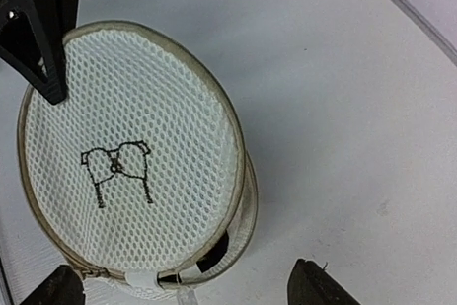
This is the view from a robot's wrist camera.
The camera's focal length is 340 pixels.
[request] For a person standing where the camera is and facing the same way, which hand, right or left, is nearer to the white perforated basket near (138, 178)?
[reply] Left
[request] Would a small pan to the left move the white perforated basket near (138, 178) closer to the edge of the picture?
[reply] No
